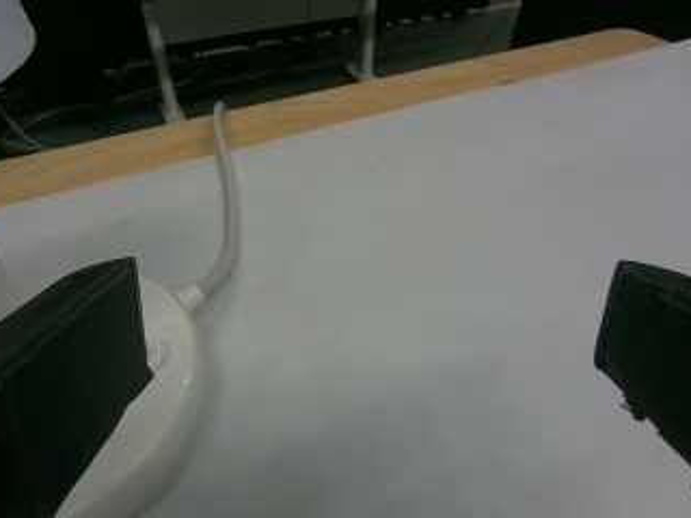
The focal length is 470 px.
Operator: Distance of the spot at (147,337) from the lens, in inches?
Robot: 7.3 inches
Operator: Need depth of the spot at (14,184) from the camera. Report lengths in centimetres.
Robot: 33.1 centimetres
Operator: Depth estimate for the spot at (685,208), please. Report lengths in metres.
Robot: 0.303 metres
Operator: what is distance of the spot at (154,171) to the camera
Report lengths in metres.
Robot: 0.316 metres
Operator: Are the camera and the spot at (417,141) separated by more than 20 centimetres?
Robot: Yes
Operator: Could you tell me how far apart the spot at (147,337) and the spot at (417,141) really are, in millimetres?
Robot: 244 millimetres
